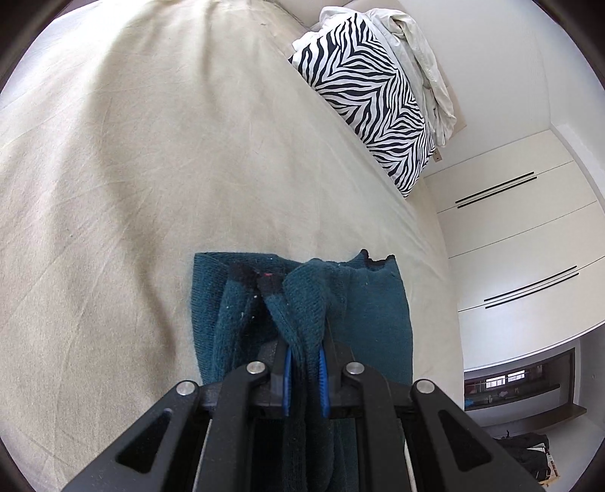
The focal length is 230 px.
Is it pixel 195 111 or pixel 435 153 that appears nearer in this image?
pixel 195 111

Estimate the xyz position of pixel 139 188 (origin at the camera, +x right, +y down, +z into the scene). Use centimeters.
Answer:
(-10.1, -4.5, 11.2)

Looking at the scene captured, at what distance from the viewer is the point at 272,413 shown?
64 millimetres

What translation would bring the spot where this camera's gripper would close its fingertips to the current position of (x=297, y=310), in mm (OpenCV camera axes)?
(-2, -11, -22)

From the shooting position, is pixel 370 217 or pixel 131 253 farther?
pixel 370 217

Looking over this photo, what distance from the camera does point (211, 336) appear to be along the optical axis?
11.3 cm

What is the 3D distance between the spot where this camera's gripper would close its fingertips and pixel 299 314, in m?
0.025

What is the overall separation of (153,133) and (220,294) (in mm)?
129

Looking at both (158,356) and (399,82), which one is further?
(399,82)

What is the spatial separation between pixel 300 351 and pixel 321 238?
171mm

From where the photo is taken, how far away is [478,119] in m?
1.307

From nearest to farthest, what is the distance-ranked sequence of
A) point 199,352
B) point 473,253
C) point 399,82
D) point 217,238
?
point 199,352, point 217,238, point 399,82, point 473,253

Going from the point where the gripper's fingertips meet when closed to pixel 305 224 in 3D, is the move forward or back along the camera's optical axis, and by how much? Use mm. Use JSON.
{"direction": "forward", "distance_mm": 106}

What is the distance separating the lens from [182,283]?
12.4cm

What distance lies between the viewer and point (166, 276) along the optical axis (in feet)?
0.382

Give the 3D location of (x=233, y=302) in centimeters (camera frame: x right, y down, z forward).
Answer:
(-3.6, 2.1, 11.3)

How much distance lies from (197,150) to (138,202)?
2.75 inches

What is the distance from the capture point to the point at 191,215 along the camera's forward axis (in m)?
0.140

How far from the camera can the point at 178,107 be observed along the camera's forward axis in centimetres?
14.4

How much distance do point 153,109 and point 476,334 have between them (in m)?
2.089

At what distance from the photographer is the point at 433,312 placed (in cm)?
58.1

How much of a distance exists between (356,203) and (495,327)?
5.916 feet

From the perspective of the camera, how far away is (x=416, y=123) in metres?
0.577

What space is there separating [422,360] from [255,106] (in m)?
0.545

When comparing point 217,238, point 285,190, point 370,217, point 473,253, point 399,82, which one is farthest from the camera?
point 473,253

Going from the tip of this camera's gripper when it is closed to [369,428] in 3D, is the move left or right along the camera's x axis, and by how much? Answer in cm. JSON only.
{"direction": "right", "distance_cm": 1.8}

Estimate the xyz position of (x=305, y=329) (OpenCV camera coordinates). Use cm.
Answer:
(0.1, 3.1, 10.3)
